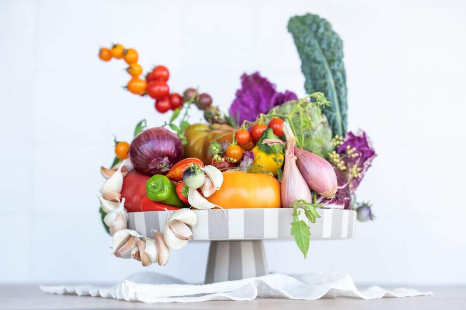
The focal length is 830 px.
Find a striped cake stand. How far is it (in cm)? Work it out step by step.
Position in the image: (245, 236)
Edges: (129, 228), (353, 230)
Span in the image = √((353 - 129)² + (230 - 228)²) = 224 px
Real span ≈ 27.9 cm
Depth = focal length × real span / span in the image = 830 × 27.9 / 224 = 103.4 cm
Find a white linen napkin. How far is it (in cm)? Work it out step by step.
Position in the image: (233, 289)
Edges: (40, 289), (429, 291)
Span in the image = √((429 - 40)² + (291 - 289)²) = 389 px
Real span ≈ 48.1 cm
Depth = focal length × real span / span in the image = 830 × 48.1 / 389 = 102.6 cm
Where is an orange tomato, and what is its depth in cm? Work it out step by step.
Position in the image: (247, 191)
Edges: (206, 198), (279, 190)
Span in the image = √((279 - 206)² + (198 - 190)²) = 73 px
Real span ≈ 8.9 cm
Depth = focal length × real span / span in the image = 830 × 8.9 / 73 = 101.2 cm
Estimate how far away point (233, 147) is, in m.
1.10
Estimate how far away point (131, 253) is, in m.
1.03
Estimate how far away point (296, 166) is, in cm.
103.2
